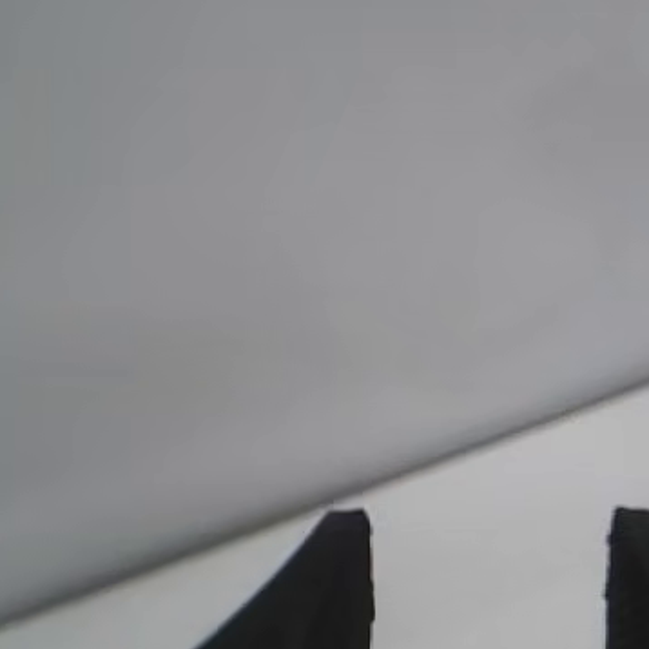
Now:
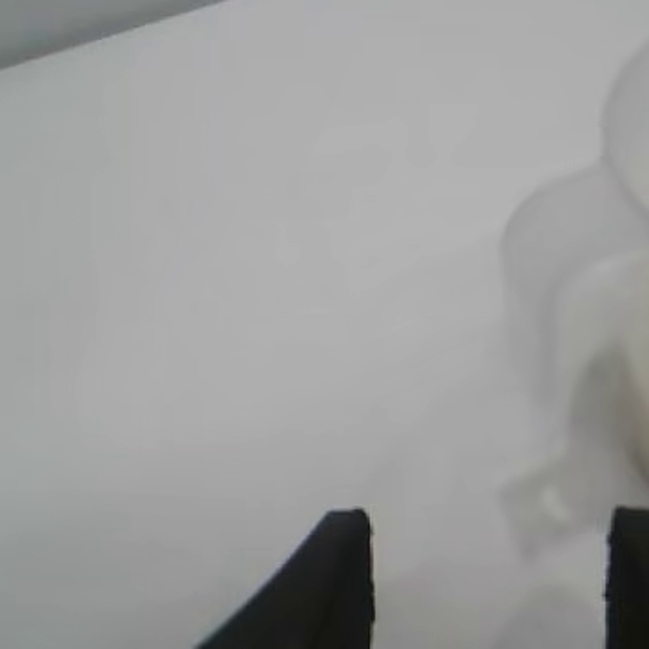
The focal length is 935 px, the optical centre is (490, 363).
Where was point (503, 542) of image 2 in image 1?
out of view
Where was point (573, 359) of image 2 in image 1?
out of view
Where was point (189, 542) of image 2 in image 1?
out of view
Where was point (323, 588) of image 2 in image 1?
on the gripper
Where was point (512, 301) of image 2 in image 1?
out of view
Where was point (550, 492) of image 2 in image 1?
out of view
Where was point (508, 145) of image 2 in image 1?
out of view
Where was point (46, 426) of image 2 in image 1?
out of view
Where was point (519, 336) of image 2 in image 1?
out of view
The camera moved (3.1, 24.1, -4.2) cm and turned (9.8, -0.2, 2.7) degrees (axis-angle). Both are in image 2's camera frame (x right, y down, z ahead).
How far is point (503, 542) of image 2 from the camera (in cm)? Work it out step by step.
In image 1: out of view, so can't triangulate
Estimated depth ~ 18.2 cm
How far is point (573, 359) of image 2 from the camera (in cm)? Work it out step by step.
In image 1: out of view, so can't triangulate
Estimated depth ~ 21.1 cm
